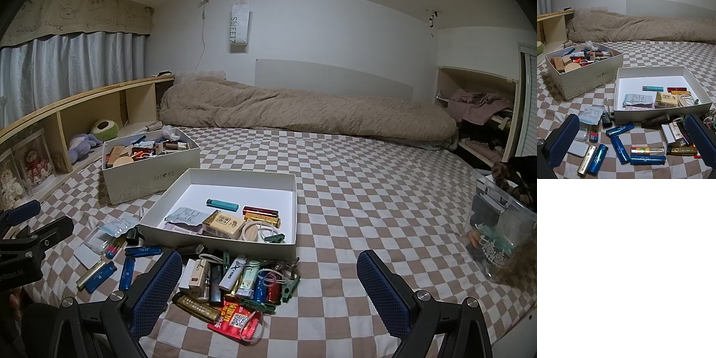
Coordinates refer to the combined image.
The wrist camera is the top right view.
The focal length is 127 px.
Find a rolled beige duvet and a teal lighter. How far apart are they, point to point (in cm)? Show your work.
Rolled beige duvet: pixel (653, 28), depth ≈ 109.0 cm
Teal lighter: pixel (652, 88), depth ≈ 48.1 cm
Offset across the image ≈ 51.5 cm
Depth offset = 109.0 − 48.1 = 60.9 cm
Distance = √(offset across the image² + depth offset²) = √(51.5² + 60.9²) = 79.8 cm
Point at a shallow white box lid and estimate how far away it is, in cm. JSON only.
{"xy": [705, 104], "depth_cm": 34.0}
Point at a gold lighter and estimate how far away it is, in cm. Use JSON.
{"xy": [682, 151], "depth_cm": 25.0}
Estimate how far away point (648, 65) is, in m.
0.693
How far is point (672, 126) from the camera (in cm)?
30.3
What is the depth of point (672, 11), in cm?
124.0
